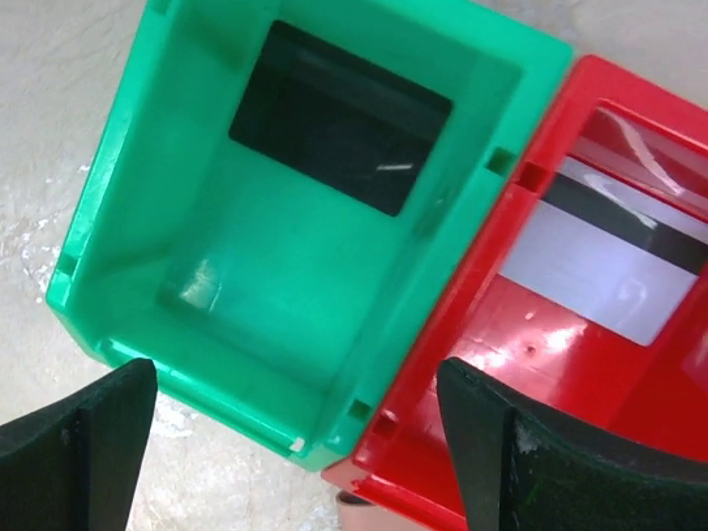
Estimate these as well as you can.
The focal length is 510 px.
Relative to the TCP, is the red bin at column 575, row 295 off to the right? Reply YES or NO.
YES.
